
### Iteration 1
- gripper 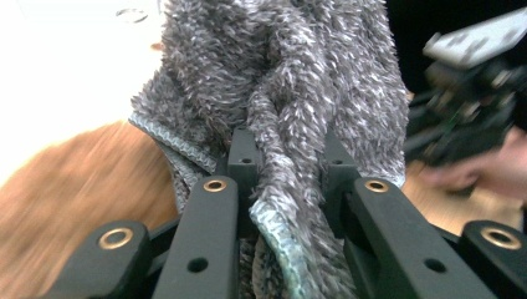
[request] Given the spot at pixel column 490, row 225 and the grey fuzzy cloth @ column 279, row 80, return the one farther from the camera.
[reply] The grey fuzzy cloth @ column 279, row 80 is more distant.

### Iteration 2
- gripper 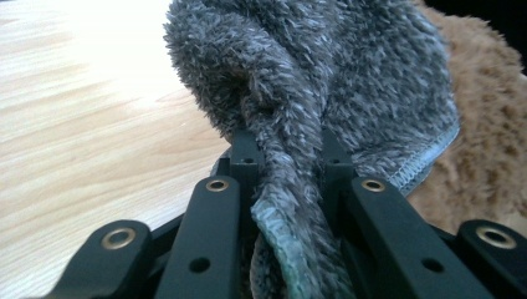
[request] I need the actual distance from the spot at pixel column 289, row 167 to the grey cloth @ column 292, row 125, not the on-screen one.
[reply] Looks like 1.6 cm.
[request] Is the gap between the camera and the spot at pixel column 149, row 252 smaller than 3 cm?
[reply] No
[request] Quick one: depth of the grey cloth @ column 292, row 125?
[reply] Close to 9.3 cm.
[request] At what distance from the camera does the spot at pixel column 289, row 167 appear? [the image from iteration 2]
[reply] Depth: 8.7 cm.
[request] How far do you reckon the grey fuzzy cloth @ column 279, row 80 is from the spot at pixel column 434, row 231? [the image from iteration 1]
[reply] I'd say 6.5 cm.
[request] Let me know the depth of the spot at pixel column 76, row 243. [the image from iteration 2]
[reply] I'd say 18.1 cm.
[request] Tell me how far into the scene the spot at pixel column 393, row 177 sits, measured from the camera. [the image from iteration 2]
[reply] Maybe 10.8 cm.
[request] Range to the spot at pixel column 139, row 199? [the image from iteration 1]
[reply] I'd say 25.0 cm.
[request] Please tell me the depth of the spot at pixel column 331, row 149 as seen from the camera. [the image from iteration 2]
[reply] The depth is 9.2 cm.
